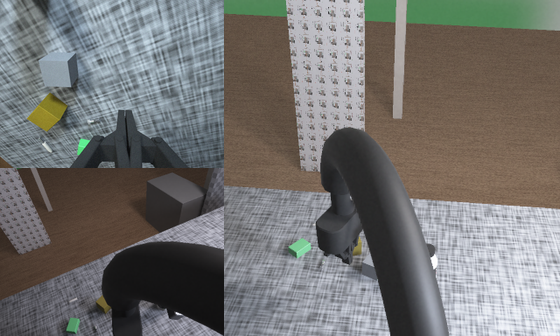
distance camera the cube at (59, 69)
I'd say 7.6 inches.
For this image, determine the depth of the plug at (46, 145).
Depth: 12.6 inches.
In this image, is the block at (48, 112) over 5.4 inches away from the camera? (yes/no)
Yes
